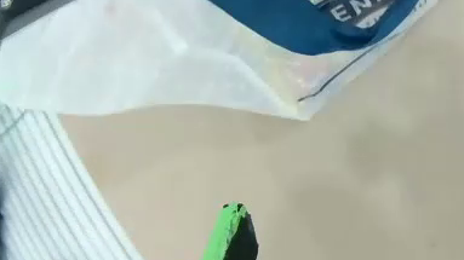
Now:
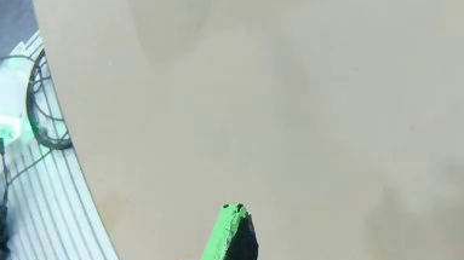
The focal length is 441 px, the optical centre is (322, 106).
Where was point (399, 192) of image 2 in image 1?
[397, 125]
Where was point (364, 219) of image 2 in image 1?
[363, 155]
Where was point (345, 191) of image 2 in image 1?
[341, 127]
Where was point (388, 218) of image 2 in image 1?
[388, 153]
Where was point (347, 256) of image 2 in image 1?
[348, 195]
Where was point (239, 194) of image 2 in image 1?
[229, 139]
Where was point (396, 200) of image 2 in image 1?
[395, 133]
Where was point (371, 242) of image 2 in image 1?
[372, 179]
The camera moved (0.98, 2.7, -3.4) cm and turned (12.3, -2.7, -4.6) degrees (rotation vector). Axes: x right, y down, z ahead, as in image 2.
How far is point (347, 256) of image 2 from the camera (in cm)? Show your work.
Match in image 1: (348, 195)
Lens distortion: too large to triangulate
Depth ~ 44.4 cm
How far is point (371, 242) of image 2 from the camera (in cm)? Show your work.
Match in image 1: (372, 179)
Lens distortion: too large to triangulate
Depth ~ 44.1 cm
